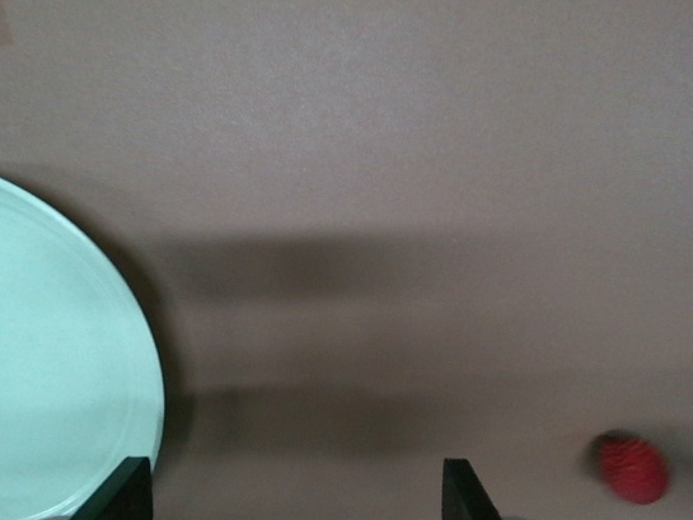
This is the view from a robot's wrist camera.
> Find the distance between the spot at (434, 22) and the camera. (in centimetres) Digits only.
21.4
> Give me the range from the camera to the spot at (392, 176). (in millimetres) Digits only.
223
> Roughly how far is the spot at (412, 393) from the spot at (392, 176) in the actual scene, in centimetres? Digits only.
10.5
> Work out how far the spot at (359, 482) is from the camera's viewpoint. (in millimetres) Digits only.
244
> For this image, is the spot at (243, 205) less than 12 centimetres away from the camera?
No.
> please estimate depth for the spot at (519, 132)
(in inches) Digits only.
8.9
